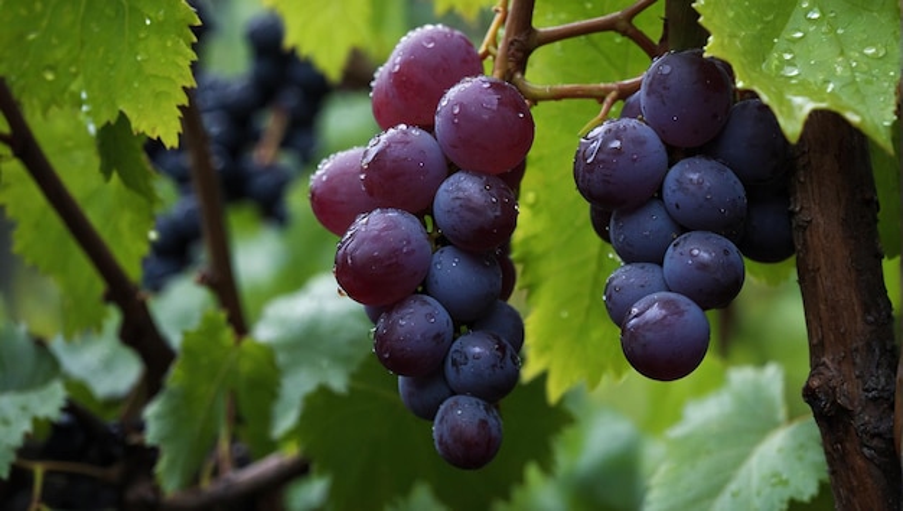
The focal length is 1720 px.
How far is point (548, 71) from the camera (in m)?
0.488
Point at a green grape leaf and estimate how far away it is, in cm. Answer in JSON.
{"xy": [206, 397], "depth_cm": 60.6}
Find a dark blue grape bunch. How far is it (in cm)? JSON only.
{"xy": [684, 205], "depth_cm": 38.9}
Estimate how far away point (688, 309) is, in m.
0.378
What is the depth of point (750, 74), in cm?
37.8
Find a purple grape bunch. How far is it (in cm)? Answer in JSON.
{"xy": [434, 233], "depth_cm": 40.3}
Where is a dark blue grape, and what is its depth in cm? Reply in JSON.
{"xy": [619, 163], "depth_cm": 39.0}
